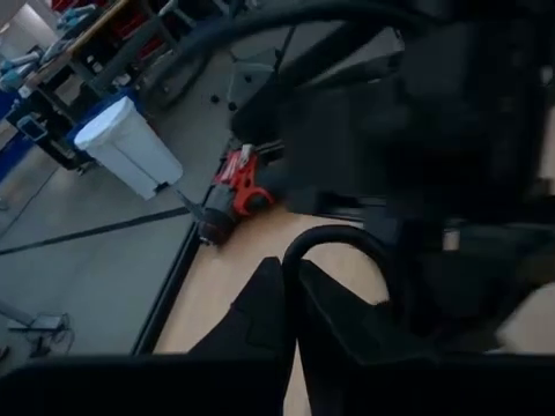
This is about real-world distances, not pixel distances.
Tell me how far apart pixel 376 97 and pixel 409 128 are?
0.01 meters

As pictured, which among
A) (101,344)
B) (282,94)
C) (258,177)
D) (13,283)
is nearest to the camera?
(282,94)

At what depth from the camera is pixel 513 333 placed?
28.2 centimetres

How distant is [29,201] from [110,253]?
2.94 meters

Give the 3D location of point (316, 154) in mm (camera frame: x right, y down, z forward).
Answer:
(13, -18, 127)

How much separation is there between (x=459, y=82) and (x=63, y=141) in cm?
421.0

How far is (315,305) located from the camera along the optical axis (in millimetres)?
81

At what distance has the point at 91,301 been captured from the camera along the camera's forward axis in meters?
2.27

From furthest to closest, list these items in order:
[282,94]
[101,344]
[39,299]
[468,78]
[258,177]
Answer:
[39,299]
[101,344]
[258,177]
[282,94]
[468,78]

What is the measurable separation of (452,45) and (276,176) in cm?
40.8

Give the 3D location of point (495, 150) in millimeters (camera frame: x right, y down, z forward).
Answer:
(74, -20, 131)

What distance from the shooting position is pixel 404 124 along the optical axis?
0.10 meters

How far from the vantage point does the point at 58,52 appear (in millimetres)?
3096

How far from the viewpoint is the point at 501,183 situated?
137 millimetres

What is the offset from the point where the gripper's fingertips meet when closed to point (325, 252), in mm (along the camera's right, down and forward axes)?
(49, 31, 319)

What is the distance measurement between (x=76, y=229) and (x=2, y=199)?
2536 mm

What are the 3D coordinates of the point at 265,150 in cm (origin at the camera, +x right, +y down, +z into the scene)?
(-2.0, -9.1, 59.7)

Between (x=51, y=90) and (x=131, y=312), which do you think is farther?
(x=51, y=90)

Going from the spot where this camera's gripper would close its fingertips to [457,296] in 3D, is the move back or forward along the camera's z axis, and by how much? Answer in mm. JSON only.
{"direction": "forward", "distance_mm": 38}

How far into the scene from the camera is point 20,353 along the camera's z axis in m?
2.31

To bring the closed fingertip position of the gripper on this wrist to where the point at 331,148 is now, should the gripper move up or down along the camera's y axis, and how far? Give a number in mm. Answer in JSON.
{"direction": "up", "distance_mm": 39}

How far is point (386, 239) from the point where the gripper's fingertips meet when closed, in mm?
68

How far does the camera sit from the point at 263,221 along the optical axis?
1.733 ft

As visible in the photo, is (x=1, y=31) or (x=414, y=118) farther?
(x=1, y=31)

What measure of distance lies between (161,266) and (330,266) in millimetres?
1873

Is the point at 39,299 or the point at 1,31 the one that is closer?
the point at 39,299

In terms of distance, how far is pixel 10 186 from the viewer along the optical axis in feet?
15.88
